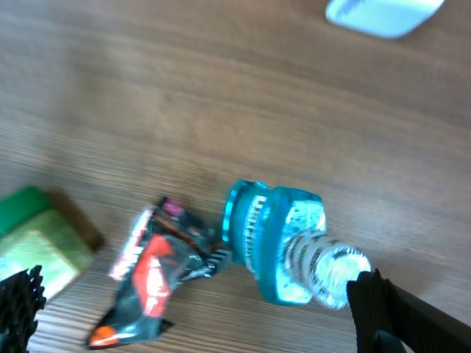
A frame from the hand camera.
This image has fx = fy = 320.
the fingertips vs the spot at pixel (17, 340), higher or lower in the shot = higher
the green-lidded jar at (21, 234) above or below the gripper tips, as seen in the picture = above
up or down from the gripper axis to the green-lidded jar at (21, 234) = down
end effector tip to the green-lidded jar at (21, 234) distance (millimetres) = 192
